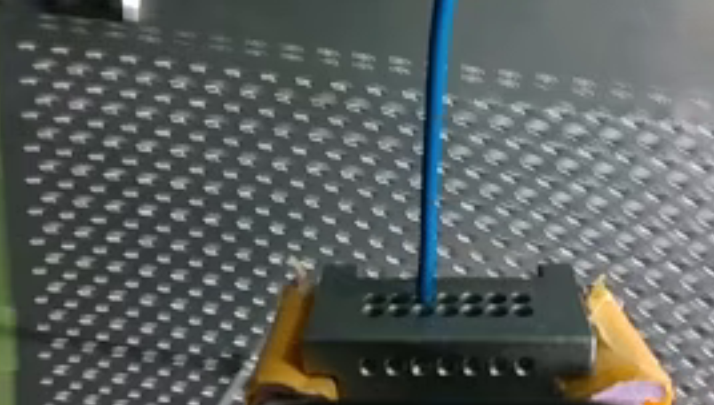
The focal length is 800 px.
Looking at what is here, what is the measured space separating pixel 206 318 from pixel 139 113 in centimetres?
13.3

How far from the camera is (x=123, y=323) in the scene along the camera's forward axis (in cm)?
52.7

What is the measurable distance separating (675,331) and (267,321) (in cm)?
24.5

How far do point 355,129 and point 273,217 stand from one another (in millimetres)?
75

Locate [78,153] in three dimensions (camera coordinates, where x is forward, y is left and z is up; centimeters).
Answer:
(49.0, 16.2, 2.9)

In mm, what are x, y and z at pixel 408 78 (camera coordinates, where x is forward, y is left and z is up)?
(435, -28, 67)

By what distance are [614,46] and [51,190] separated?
0.337 m

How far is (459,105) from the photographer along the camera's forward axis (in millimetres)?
433

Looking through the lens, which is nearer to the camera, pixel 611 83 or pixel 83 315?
pixel 611 83

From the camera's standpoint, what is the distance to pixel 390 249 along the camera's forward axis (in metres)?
0.471

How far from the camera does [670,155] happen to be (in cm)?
41.9

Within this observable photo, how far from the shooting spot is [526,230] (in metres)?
0.451

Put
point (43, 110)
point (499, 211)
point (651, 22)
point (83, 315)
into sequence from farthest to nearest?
point (83, 315) > point (43, 110) > point (499, 211) > point (651, 22)

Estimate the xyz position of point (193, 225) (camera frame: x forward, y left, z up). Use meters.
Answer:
(0.491, 0.097, -0.014)

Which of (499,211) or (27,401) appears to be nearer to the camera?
(499,211)

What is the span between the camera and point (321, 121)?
45.3cm

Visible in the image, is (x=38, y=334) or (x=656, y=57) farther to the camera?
(x=38, y=334)

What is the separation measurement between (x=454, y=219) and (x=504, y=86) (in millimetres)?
83

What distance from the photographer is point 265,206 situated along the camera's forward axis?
47.8 centimetres

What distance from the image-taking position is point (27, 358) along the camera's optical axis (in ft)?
1.803

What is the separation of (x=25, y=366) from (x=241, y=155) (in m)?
0.217

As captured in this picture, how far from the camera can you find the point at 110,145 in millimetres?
484

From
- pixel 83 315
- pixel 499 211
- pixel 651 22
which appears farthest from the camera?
pixel 83 315
